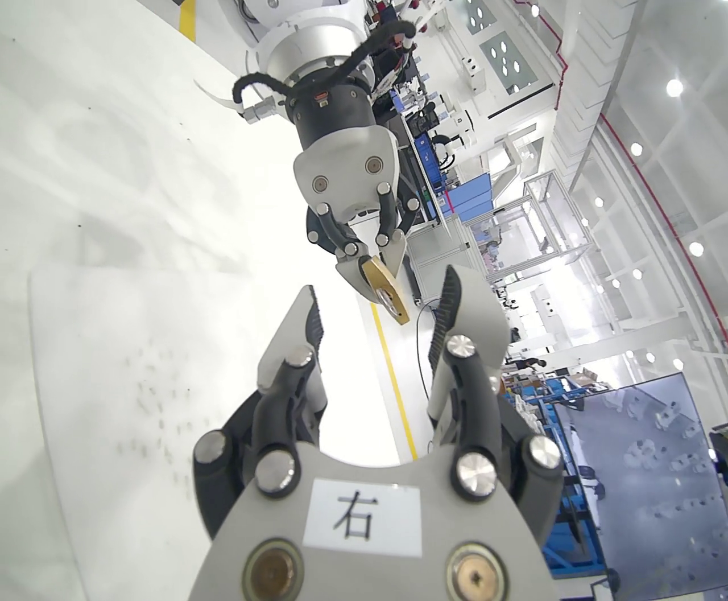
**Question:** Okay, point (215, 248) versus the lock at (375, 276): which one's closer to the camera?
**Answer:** The lock at (375, 276)

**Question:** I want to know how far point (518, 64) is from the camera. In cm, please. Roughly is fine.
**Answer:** Around 529 cm

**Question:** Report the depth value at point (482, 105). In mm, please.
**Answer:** Around 5699 mm

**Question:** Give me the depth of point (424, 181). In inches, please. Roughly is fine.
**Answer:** Around 122 in

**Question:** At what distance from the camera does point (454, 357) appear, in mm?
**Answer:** Around 83 mm

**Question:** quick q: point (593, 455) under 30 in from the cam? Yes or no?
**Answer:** No

